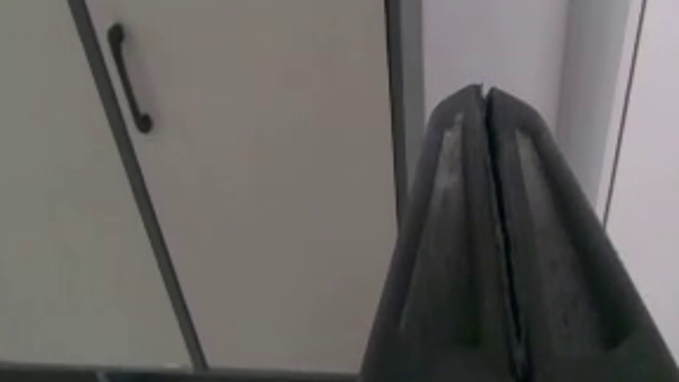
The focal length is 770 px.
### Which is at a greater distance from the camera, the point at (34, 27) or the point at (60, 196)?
The point at (60, 196)

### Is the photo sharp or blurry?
The photo is somewhat blurry, with soft edges and little fine detail.

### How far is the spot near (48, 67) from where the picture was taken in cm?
Approx. 65.7 cm

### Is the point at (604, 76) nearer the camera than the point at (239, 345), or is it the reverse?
The point at (604, 76)

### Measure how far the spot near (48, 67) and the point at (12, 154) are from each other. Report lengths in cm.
Approx. 11.2 cm

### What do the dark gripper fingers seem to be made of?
Black plastic or rubber

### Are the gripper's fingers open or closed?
The gripper's fingers are closed, with their tips together.

